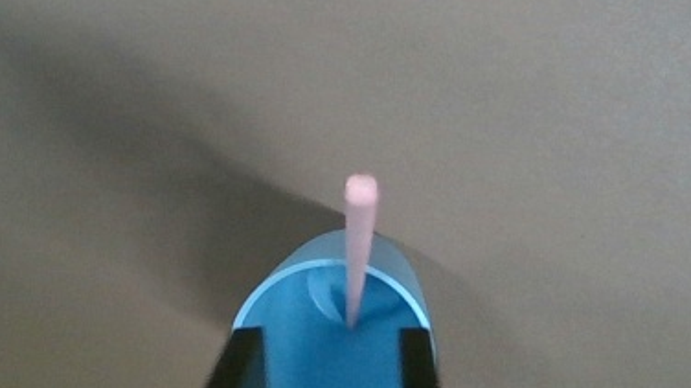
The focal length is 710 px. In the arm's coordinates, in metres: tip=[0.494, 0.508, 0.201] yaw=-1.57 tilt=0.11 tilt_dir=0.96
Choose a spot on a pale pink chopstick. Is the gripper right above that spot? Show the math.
Pale pink chopstick: at (357, 280)
Where the gripper would land: (389, 200)
Offset right in the image: about -0.011 m
Offset up in the image: about -0.024 m
Image right, in the arm's axes = (cos(yaw), sin(yaw)) = (cos(-1.57), sin(-1.57)) = (0.001, -1.000)
Image up, in the arm's axes = (-sin(yaw), cos(yaw)) = (1.000, 0.001)
Move = offset right * image right + offset up * image up = -0.011 * (0.001, -1.000) + (-0.024) * (1.000, 0.001) = (-0.024, 0.011) m
New position = tip + move = (0.494, 0.508) + (-0.024, 0.011) = (0.470, 0.519) m
Distance to move = sqrt((-0.024)^2 + 0.011^2) = 0.026 m
Lined up (within 0.02 m)? 0.026 >= 0.02, so no
